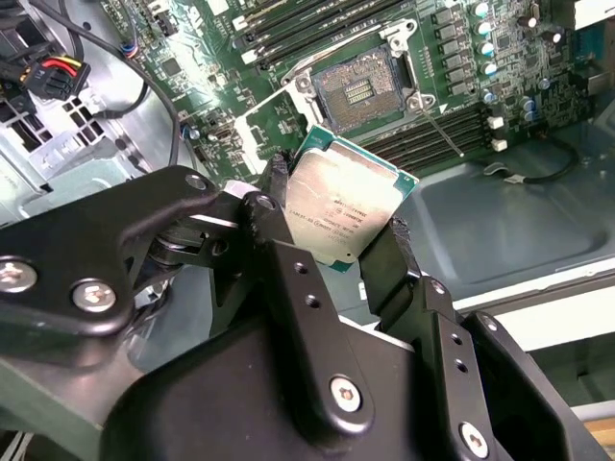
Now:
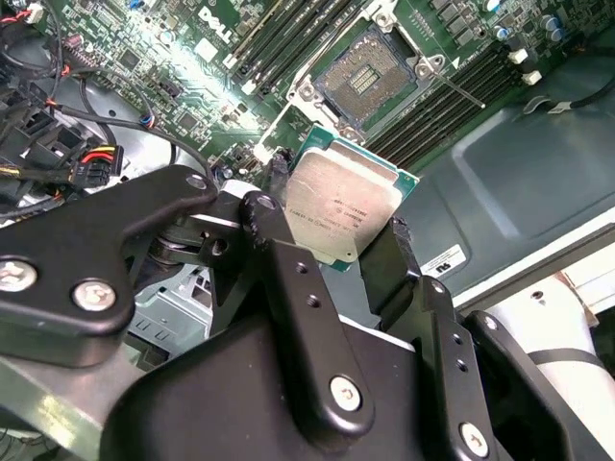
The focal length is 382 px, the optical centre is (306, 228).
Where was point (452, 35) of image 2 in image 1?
[448, 82]
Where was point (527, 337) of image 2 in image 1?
hidden
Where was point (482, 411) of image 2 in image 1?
on the gripper
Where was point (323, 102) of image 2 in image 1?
[314, 98]
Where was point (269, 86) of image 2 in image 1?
[268, 64]
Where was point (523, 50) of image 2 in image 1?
[501, 118]
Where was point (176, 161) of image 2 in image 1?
[142, 103]
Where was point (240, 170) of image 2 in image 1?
[209, 136]
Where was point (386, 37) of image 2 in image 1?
[393, 61]
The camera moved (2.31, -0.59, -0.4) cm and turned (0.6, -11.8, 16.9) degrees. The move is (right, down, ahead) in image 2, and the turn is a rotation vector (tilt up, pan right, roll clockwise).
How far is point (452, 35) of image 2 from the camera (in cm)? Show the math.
Match in image 1: (448, 82)
Lens distortion: small
Without the rotation = (448, 82) rotated by (-0.6, 11.8, -16.9) degrees = (489, 23)
Shift in x = 489 − 452 = 37 px
Pixels from centre = 489 − 306 = 183 px
Depth = (focal length × move right − pixels from centre × move ahead) / shift = (382 × 2.31 − 183 × (-0.4)) / 37 = (882.42 − (-73.2)) / 37 = 955.62 / 37 = 25.8 cm
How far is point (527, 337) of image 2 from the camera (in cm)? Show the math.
Match in image 1: hidden, so can't triangulate
Depth ≈ 36.1 cm
